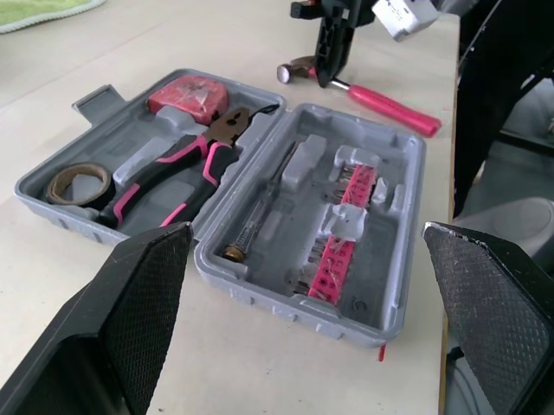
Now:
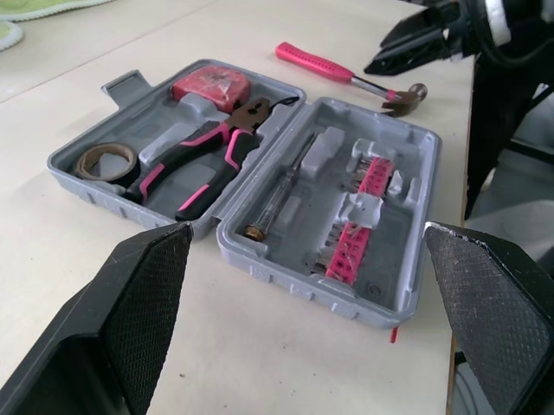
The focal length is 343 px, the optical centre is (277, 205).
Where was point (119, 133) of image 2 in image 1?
[92, 152]
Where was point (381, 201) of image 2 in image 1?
[365, 211]
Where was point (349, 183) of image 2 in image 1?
[332, 193]
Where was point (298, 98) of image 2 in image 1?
[278, 105]
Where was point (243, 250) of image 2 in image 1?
[222, 273]
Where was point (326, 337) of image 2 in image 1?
[311, 360]
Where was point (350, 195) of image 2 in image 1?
[333, 207]
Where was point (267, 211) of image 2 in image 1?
[248, 228]
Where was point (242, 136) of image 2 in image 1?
[221, 149]
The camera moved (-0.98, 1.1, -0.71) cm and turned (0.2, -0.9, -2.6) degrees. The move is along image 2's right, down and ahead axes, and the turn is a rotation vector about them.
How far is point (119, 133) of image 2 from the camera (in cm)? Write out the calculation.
Match in image 1: (92, 152)
Lens distortion: small
Without the rotation = (92, 152) rotated by (-0.2, 0.9, 2.6) degrees = (102, 146)
Parallax in x = 102 - 119 = -17 px
Pixels from centre = 102 - 277 = -175 px
Depth = (focal length * move right - pixels from centre * move ahead) / parallax = (343 * (-0.98) - (-175) * (-0.71)) / (-17) = (-336.14 - 124.25) / (-17) = -460.39 / (-17) = 27.1 cm
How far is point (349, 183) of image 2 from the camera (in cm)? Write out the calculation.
Match in image 1: (332, 193)
Lens distortion: small
Without the rotation = (332, 193) rotated by (-0.2, 0.9, 2.6) degrees = (338, 197)
Parallax in y = 197 - 183 = 14 px
Pixels from centre = 197 - 205 = -8 px
Depth = (focal length * move down - pixels from centre * move ahead) / parallax = (343 * 1.1 - (-8) * (-0.71)) / 14 = (377.3 - 5.68) / 14 = 371.62 / 14 = 26.5 cm
